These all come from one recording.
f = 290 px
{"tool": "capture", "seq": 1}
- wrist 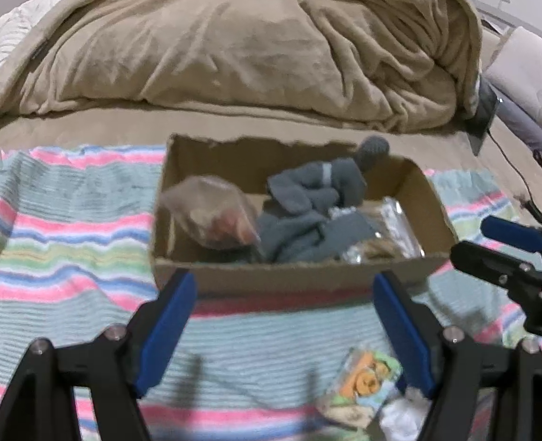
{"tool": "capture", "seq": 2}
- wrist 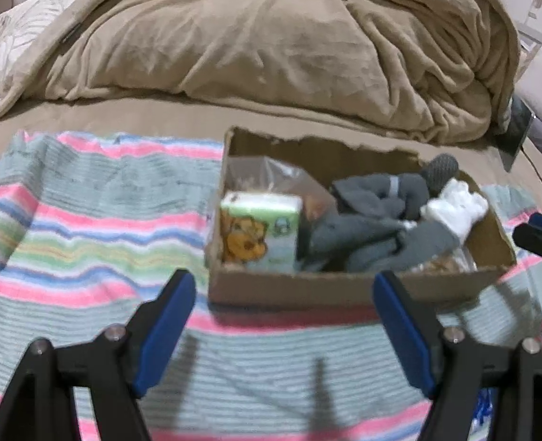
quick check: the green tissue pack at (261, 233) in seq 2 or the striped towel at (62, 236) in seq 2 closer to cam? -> the green tissue pack
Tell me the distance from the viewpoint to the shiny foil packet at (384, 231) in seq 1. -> 10.0 inches
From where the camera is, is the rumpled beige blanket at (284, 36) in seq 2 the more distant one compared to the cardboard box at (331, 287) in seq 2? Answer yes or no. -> yes
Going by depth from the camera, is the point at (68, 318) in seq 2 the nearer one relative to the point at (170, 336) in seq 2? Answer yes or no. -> no
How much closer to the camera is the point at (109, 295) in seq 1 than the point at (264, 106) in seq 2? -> 8.9 inches
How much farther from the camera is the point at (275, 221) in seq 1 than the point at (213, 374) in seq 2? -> 2.0 inches
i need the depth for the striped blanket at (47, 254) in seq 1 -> 8.6 inches
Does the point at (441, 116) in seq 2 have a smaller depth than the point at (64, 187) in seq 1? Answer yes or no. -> no
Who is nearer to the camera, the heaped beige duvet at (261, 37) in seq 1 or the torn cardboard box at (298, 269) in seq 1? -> the torn cardboard box
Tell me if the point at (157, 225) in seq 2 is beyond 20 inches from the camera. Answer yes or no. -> no
